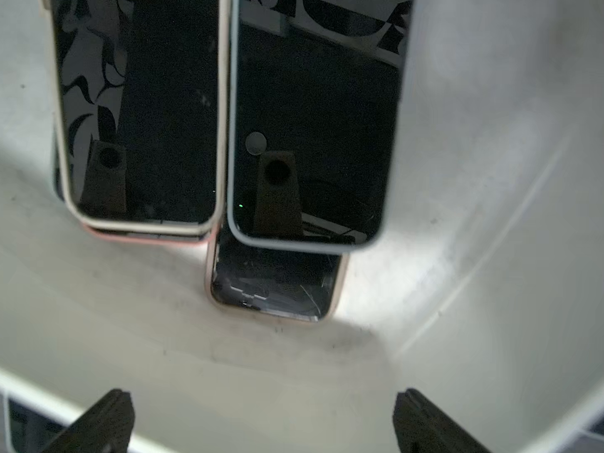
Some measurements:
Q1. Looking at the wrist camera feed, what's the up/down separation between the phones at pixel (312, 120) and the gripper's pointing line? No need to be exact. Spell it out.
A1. eight centimetres up

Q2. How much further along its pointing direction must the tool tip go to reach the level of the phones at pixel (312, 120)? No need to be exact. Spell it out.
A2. seven centimetres

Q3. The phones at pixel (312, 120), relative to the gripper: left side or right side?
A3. right

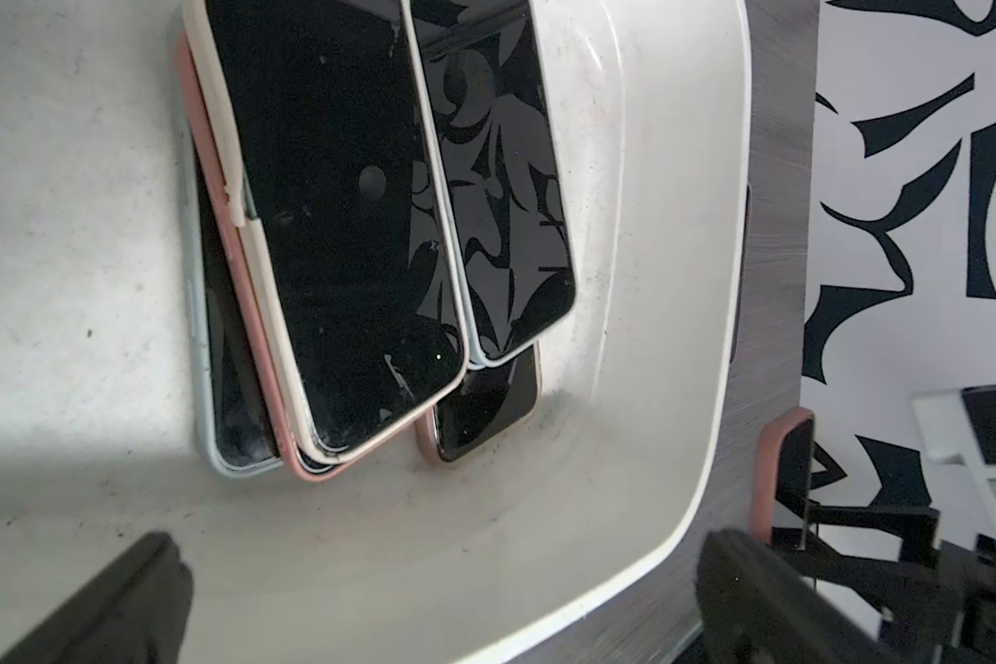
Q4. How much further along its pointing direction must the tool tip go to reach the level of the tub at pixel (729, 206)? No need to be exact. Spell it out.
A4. twenty centimetres

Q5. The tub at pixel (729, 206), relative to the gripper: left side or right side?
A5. right

